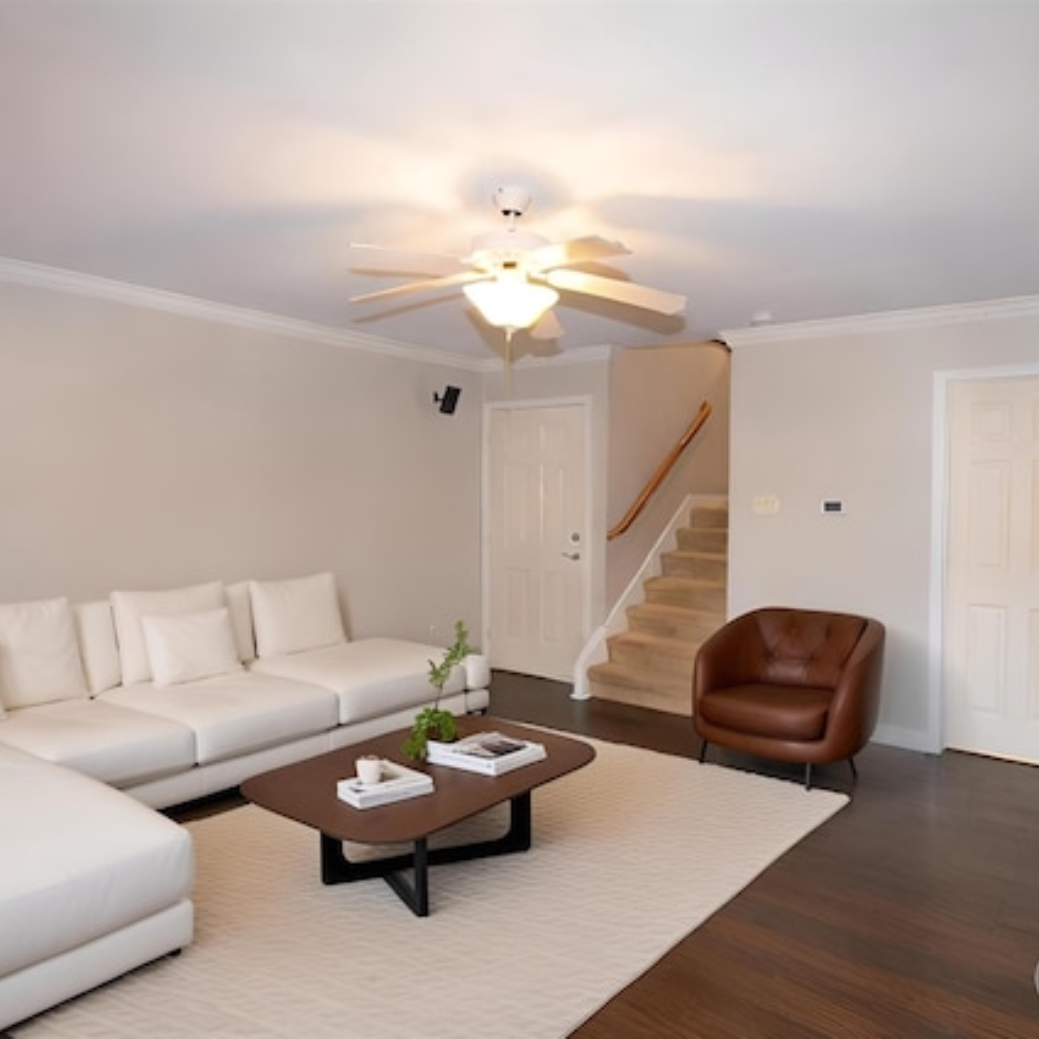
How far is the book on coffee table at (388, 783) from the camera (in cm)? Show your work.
Edges: (337, 797), (430, 776)
Physical size ≈ 33.0 cm
Size in pixels = √((430 - 337)² + (797 - 776)²) = 95 px
Focal length ≈ 830 px
Depth = focal length × physical size / size in pixels = 830 × 33.0 / 95 = 288.3 cm
